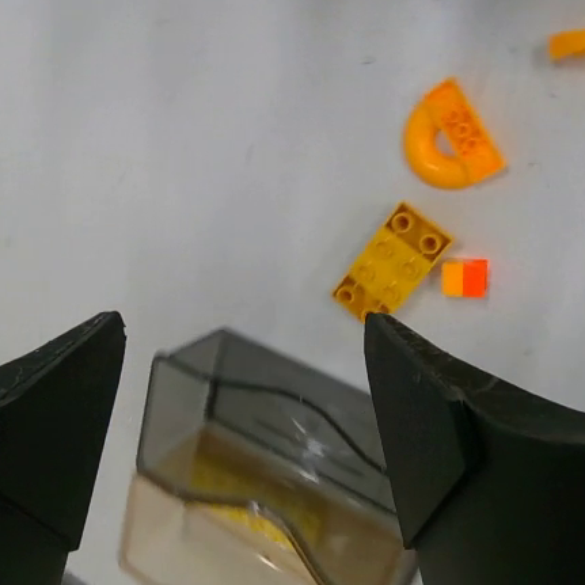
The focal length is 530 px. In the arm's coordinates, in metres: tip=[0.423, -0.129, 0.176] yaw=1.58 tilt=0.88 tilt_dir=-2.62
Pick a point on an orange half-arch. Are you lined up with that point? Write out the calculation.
Orange half-arch: at (451, 137)
Going straight down, the gripper lands at: (383, 264)
Offset right in the picture ≈ 0.028 m
Offset up in the picture ≈ 0.060 m
Picture right, in the arm's axes = (cos(yaw), sin(yaw)) = (cos(1.58), sin(1.58)) = (-0.009, 1.000)
Picture up, in the arm's axes = (-sin(yaw), cos(yaw)) = (-1.000, -0.009)
Move = offset right × picture right + offset up × picture up = 0.028 × (-0.009, 1.000) + 0.060 × (-1.000, -0.009) = (-0.060, 0.027) m
New position = tip + move = (0.423, -0.129) + (-0.060, 0.027) = (0.363, -0.102) m
Distance to move = √((-0.060)² + 0.027²) = 0.066 m
Lined up (within 0.02 m)? 0.066 ≥ 0.02, so no
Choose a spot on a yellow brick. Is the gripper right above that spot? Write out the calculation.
Yellow brick: at (392, 257)
Going straight down, the gripper lands at: (383, 264)
Offset right in the picture ≈ 0.004 m
Offset up in the picture ≈ 0.003 m
Picture right, in the arm's axes = (cos(yaw), sin(yaw)) = (cos(1.58), sin(1.58)) = (-0.009, 1.000)
Picture up, in the arm's axes = (-sin(yaw), cos(yaw)) = (-1.000, -0.009)
Move = offset right × picture right + offset up × picture up = 0.004 × (-0.009, 1.000) + 0.003 × (-1.000, -0.009) = (-0.003, 0.004) m
New position = tip + move = (0.423, -0.129) + (-0.003, 0.004) = (0.420, -0.125) m
Distance to move = √((-0.003)² + 0.004²) = 0.005 m
Lined up (within 0.02 m)? 0.005 < 0.02, so yes
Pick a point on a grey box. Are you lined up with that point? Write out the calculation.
Grey box: at (270, 402)
Going straight down, the gripper lands at: (383, 264)
Offset right in the picture ≈ -0.076 m
Offset up in the picture ≈ -0.095 m
Picture right, in the arm's axes = (cos(yaw), sin(yaw)) = (cos(1.58), sin(1.58)) = (-0.009, 1.000)
Picture up, in the arm's axes = (-sin(yaw), cos(yaw)) = (-1.000, -0.009)
Move = offset right × picture right + offset up × picture up = -0.076 × (-0.009, 1.000) + (-0.095) × (-1.000, -0.009) = (0.096, -0.075) m
New position = tip + move = (0.423, -0.129) + (0.096, -0.075) = (0.519, -0.204) m
Distance to move = √(0.096² + (-0.075)²) = 0.122 m
Lined up (within 0.02 m)? 0.122 ≥ 0.02, so no
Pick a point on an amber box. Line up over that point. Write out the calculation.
Amber box: at (209, 544)
Going straight down, the gripper lands at: (383, 264)
Offset right in the picture ≈ -0.126 m
Offset up in the picture ≈ -0.214 m
Picture right, in the arm's axes = (cos(yaw), sin(yaw)) = (cos(1.58), sin(1.58)) = (-0.009, 1.000)
Picture up, in the arm's axes = (-sin(yaw), cos(yaw)) = (-1.000, -0.009)
Move = offset right × picture right + offset up × picture up = -0.126 × (-0.009, 1.000) + (-0.214) × (-1.000, -0.009) = (0.215, -0.124) m
New position = tip + move = (0.423, -0.129) + (0.215, -0.124) = (0.638, -0.253) m
Distance to move = √(0.215² + (-0.124)²) = 0.248 m
Lined up already (within 0.02 m)? 0.248 ≥ 0.02, so no
